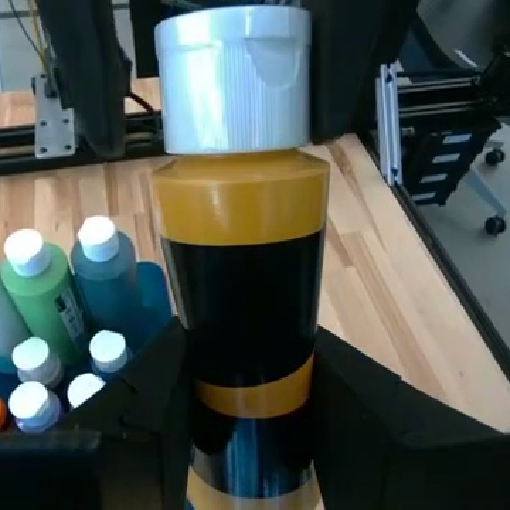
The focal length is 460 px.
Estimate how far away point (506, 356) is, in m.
0.47
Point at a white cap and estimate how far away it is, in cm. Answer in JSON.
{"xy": [231, 48], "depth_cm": 7.3}
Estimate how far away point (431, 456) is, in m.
0.05
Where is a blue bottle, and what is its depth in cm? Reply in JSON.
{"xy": [102, 257], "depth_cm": 34.2}
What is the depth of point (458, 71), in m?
0.74
